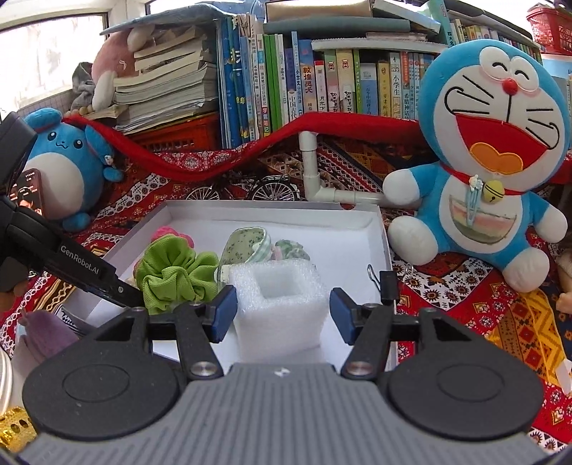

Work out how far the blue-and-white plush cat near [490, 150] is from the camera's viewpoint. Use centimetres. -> Close to 17.4 centimeters.
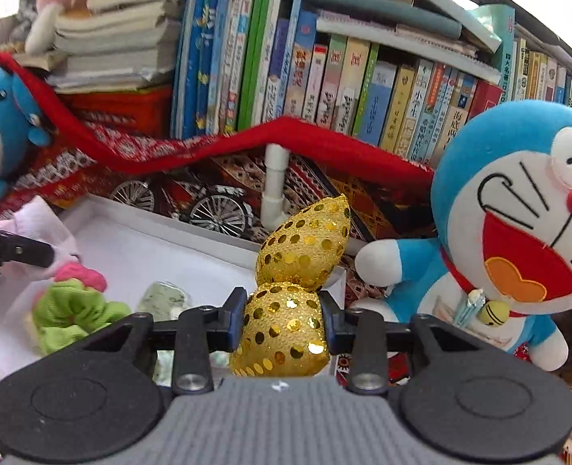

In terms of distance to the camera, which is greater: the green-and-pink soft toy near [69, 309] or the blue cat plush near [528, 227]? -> The green-and-pink soft toy is further.
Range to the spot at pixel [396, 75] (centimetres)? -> I'd say 29.2 centimeters.
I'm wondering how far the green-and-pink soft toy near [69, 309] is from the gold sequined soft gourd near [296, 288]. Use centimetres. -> My estimate is 17.6 centimeters.
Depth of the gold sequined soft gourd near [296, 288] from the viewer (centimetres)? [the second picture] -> Its depth is about 13.2 centimeters.
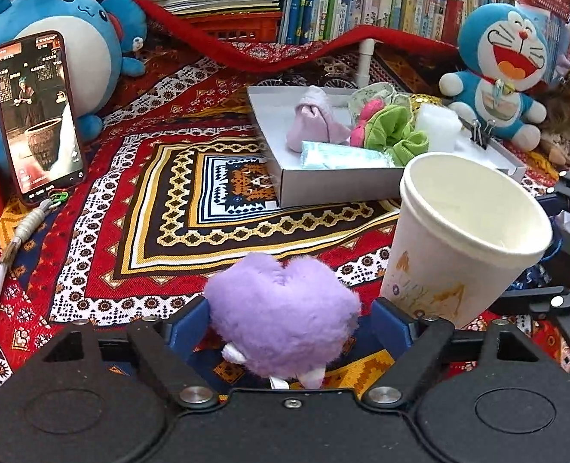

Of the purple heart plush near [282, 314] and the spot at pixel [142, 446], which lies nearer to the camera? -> I'd say the spot at pixel [142, 446].
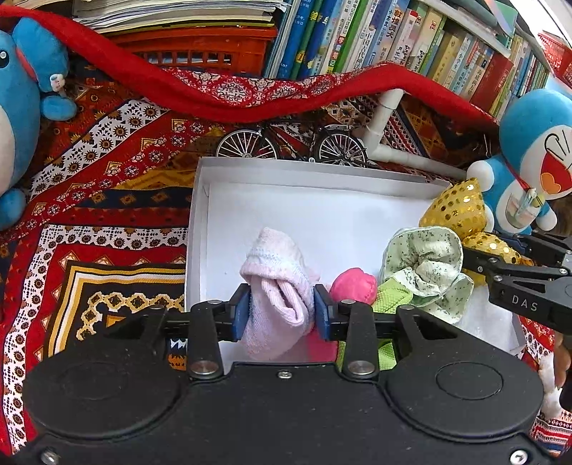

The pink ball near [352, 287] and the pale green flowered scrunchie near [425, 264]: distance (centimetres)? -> Estimated: 8.1 centimeters.
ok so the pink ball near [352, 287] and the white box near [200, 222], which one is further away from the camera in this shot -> The white box is farther.
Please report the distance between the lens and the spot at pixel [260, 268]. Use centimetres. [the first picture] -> I'd estimate 15.9 centimeters.
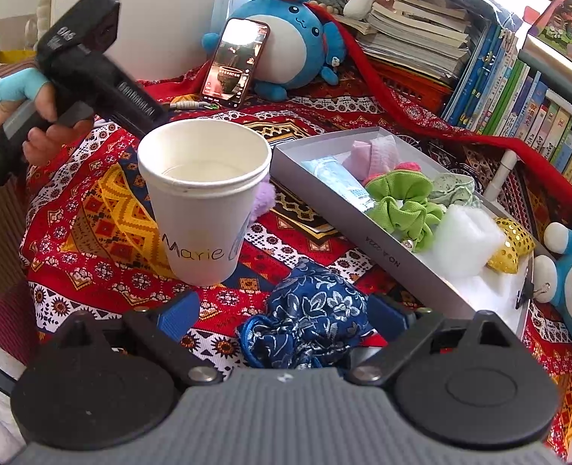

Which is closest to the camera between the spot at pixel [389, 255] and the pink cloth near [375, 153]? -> Looks like the spot at pixel [389, 255].
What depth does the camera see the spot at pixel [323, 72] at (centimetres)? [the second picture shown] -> 29.5 centimeters or so.
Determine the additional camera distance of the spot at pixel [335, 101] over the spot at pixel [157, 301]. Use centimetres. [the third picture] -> Looks like 25.1 centimeters.
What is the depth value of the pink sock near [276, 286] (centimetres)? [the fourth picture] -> Looks like 13.0 centimeters.
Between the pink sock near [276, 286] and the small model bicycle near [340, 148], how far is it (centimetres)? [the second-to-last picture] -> Just about 21.9 centimeters.
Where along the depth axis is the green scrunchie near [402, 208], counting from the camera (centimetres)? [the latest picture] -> 24.4 centimeters, roughly.
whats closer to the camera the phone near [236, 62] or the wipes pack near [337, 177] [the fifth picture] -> The wipes pack.
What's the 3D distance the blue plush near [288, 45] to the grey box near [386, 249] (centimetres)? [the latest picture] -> Straight line: 40.1 centimeters.
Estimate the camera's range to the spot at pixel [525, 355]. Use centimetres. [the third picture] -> 6.8 centimeters from the camera.
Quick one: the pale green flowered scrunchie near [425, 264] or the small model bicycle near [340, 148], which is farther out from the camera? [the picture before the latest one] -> Probably the small model bicycle.
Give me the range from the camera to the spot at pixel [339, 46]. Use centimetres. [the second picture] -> It's 27.6 centimeters away.
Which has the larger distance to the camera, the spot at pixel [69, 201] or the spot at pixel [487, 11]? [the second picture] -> I think the spot at pixel [69, 201].
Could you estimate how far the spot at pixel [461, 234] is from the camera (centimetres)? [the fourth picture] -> I'd say 21.0 centimeters.
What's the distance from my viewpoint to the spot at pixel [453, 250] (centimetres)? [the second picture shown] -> It's about 18.9 centimeters away.
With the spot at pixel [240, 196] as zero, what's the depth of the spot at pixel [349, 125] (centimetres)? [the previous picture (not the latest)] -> About 6.3 centimeters.
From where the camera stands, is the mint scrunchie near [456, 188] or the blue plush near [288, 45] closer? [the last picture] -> The mint scrunchie sits closer.
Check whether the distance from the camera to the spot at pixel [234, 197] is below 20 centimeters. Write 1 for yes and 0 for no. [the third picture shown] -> 0
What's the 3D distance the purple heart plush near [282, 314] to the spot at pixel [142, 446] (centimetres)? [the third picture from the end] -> Estimated: 8.2 centimeters.
